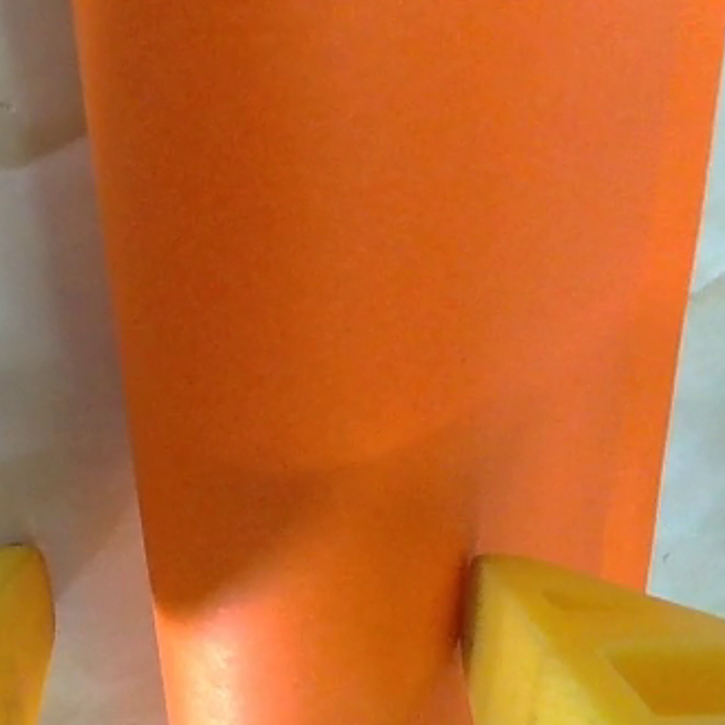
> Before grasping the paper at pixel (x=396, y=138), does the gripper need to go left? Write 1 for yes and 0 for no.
0
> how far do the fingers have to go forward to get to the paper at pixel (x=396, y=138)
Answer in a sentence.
In the gripper's forward direction, the gap from the tips to the paper at pixel (x=396, y=138) measures 10 millimetres.
